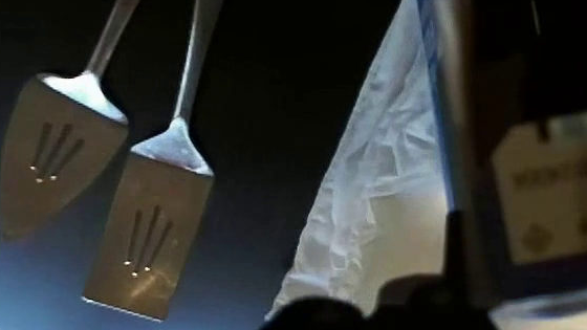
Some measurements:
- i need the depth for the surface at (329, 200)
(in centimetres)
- The distance from the camera to the surface at (329, 200) comes out to 47.9 centimetres.
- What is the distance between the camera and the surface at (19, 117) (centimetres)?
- In camera coordinates, the surface at (19, 117) has a depth of 48.6 centimetres.
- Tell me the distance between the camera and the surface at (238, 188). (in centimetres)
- The surface at (238, 188) appears at a camera distance of 49.1 centimetres.
